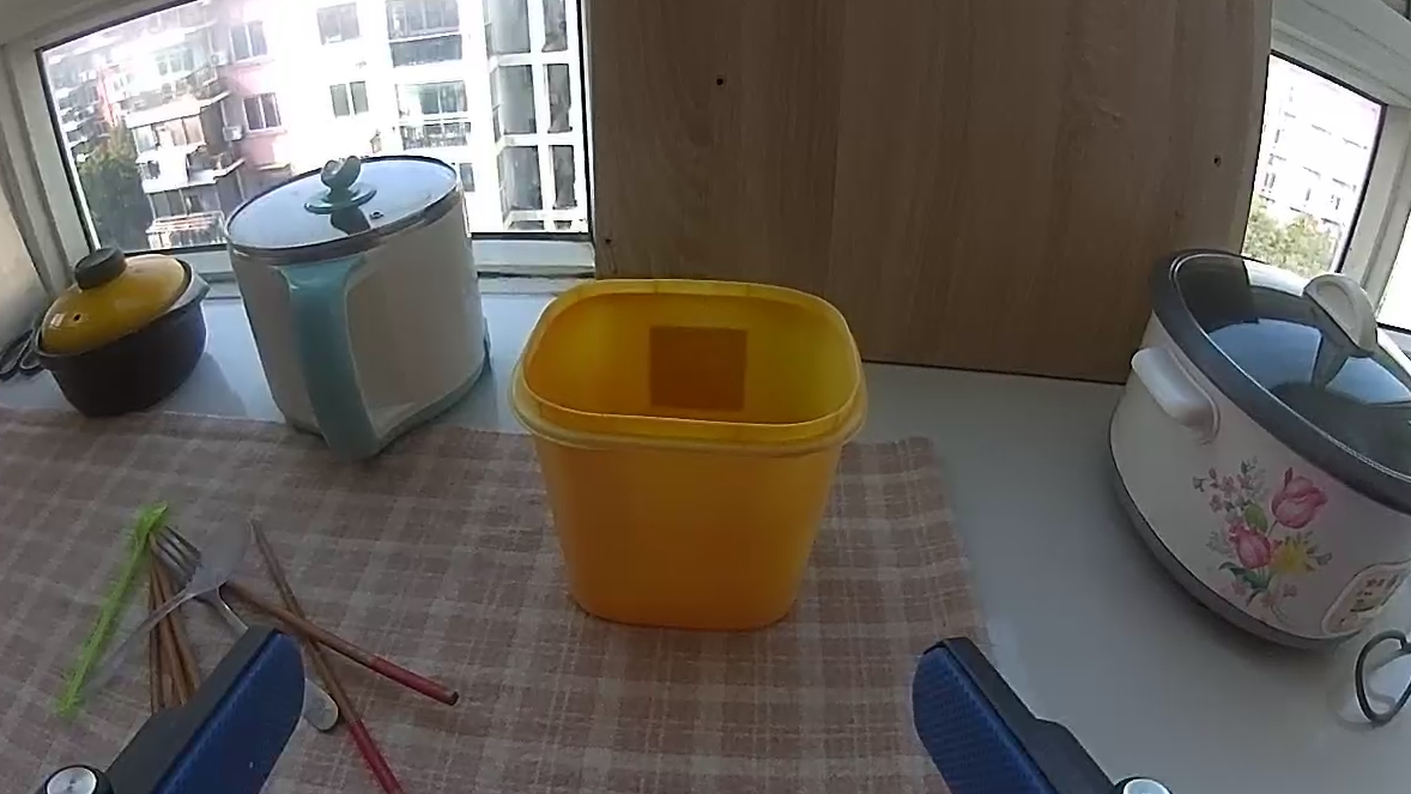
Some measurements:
Does the part of the large wooden board at pixel (926,80) lie within pixel columns width / 2 to width?
Yes.
Which way, right or left, should you tell someone standing in front of the camera and facing it to turn so the large wooden board at pixel (926,80) is straight ahead?
Left.
